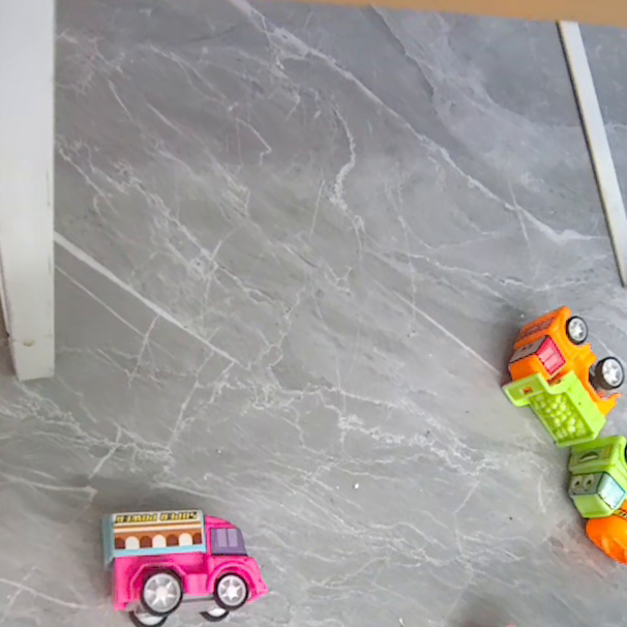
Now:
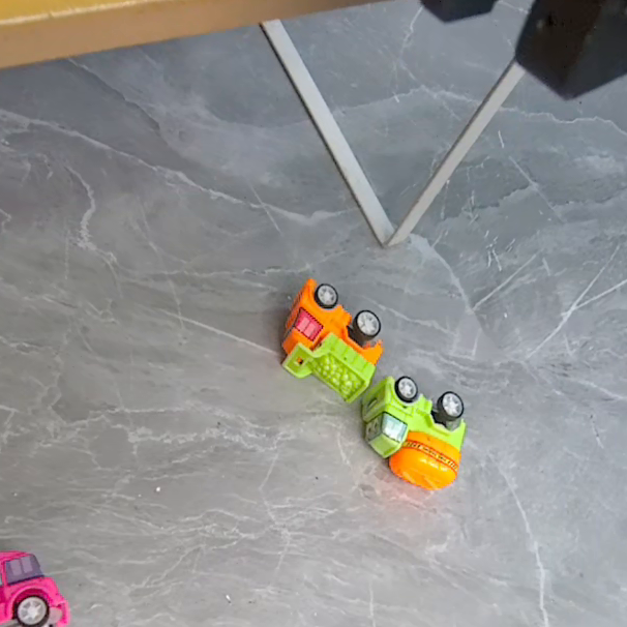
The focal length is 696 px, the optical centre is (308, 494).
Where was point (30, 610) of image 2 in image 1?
[229, 590]
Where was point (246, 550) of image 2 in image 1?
[428, 576]
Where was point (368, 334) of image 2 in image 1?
[609, 384]
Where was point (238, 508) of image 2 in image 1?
[429, 528]
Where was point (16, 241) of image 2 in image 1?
[271, 178]
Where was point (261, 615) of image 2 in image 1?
out of view
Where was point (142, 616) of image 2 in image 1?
[315, 616]
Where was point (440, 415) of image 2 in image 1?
out of view
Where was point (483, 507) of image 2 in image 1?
out of view
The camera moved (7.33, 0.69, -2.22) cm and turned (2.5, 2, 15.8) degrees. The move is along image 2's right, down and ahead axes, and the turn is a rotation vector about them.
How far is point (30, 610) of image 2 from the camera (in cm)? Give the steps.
In image 1: (229, 590)
Lens distortion: small, but non-square pixels can throw off triangulation
Depth by eye ≈ 24.1 cm
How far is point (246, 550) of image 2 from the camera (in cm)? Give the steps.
In image 1: (428, 576)
Lens distortion: small
Without the rotation = (428, 576) rotated by (-2.5, -2, -15.8) degrees = (426, 573)
Shift in x = 426 - 246 = 180 px
Pixels from centre = 426 - 308 = 118 px
Depth = (focal length · move right - pixels from centre · move ahead) / shift = (696 · 7.33 - 118 · (-2.22)) / 180 = (5101.68 - (-261.96)) / 180 = 5363.64 / 180 = 29.8 cm
